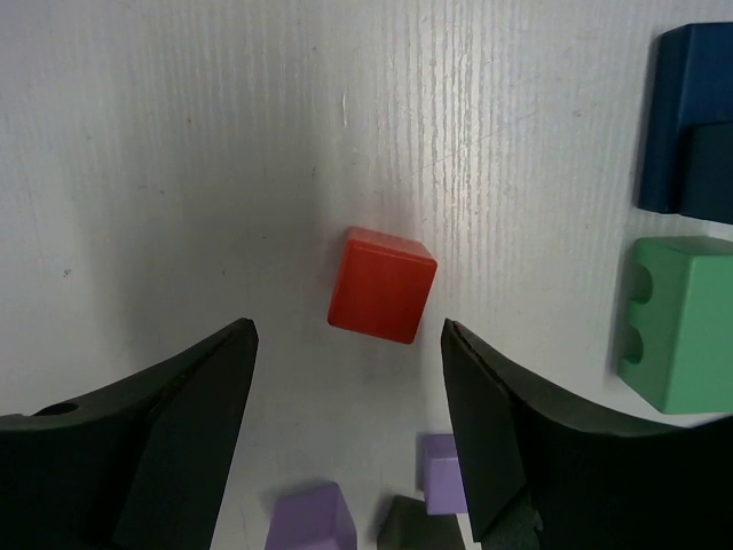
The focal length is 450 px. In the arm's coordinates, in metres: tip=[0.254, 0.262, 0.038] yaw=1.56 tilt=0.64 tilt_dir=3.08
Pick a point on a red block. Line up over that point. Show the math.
Red block: at (385, 272)
Going straight down, the gripper lands at: (347, 331)
Error right in the picture: about 0.012 m
Error up in the picture: about 0.021 m
Picture right, in the arm's axes = (cos(yaw), sin(yaw)) = (cos(1.56), sin(1.56)) = (0.011, 1.000)
Picture up, in the arm's axes = (-sin(yaw), cos(yaw)) = (-1.000, 0.011)
Move = error right * picture right + error up * picture up = 0.012 * (0.011, 1.000) + 0.021 * (-1.000, 0.011) = (-0.021, 0.012) m
Target = tip + move = (0.254, 0.262) + (-0.021, 0.012) = (0.233, 0.274) m
Distance to move = sqrt((-0.021)^2 + 0.012^2) = 0.024 m
Lined up before the move (within 0.02 m)? 0.024 >= 0.02, so no
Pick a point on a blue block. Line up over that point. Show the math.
Blue block: at (693, 80)
Going straight down, the gripper lands at: (347, 331)
Error right in the picture: about 0.112 m
Error up in the picture: about 0.081 m
Picture right, in the arm's axes = (cos(yaw), sin(yaw)) = (cos(1.56), sin(1.56)) = (0.011, 1.000)
Picture up, in the arm's axes = (-sin(yaw), cos(yaw)) = (-1.000, 0.011)
Move = error right * picture right + error up * picture up = 0.112 * (0.011, 1.000) + 0.081 * (-1.000, 0.011) = (-0.080, 0.113) m
Target = tip + move = (0.254, 0.262) + (-0.080, 0.113) = (0.174, 0.375) m
Distance to move = sqrt((-0.080)^2 + 0.113^2) = 0.138 m
Lined up before the move (within 0.02 m)? 0.138 >= 0.02, so no
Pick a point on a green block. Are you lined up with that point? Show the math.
Green block: at (680, 371)
Going straight down, the gripper lands at: (347, 331)
Error right in the picture: about 0.115 m
Error up in the picture: about -0.014 m
Picture right, in the arm's axes = (cos(yaw), sin(yaw)) = (cos(1.56), sin(1.56)) = (0.011, 1.000)
Picture up, in the arm's axes = (-sin(yaw), cos(yaw)) = (-1.000, 0.011)
Move = error right * picture right + error up * picture up = 0.115 * (0.011, 1.000) + (-0.014) * (-1.000, 0.011) = (0.015, 0.115) m
Target = tip + move = (0.254, 0.262) + (0.015, 0.115) = (0.269, 0.377) m
Distance to move = sqrt(0.015^2 + 0.115^2) = 0.116 m
Lined up (within 0.02 m)? 0.116 >= 0.02, so no
